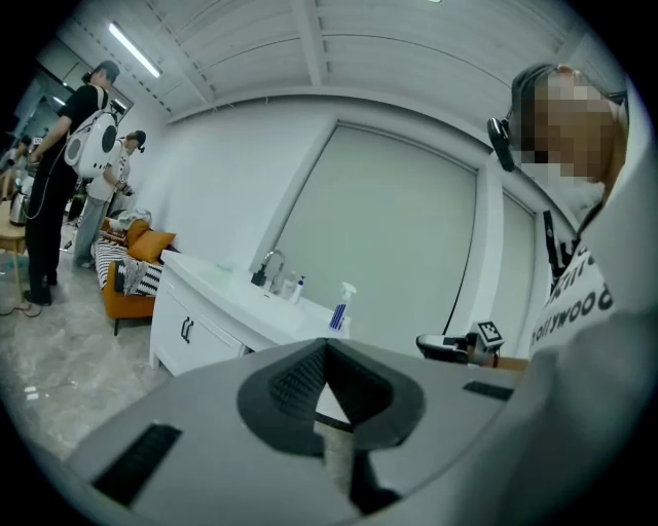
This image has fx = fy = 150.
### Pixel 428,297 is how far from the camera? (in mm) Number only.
1095

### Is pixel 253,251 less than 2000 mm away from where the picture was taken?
Yep

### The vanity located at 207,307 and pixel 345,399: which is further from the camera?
vanity located at 207,307

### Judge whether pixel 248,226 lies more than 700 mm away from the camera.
Yep

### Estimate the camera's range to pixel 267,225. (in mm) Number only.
1084

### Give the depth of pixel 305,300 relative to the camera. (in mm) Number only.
957

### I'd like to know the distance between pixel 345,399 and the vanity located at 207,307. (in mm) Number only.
693

